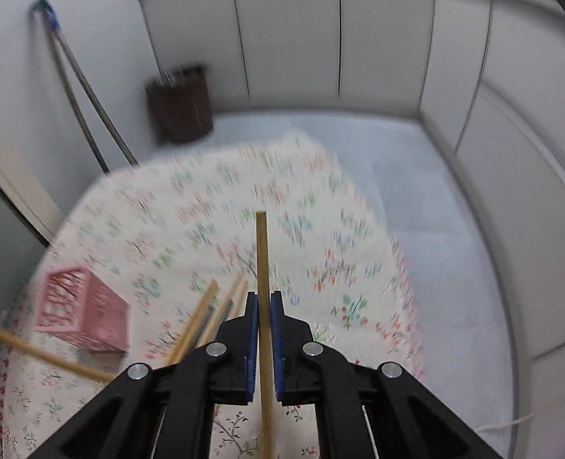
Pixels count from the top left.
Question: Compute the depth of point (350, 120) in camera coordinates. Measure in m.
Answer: 1.04 meters

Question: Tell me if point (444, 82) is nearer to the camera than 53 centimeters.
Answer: no

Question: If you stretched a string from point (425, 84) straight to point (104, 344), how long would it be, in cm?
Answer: 135 centimeters

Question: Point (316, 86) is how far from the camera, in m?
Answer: 0.99 meters

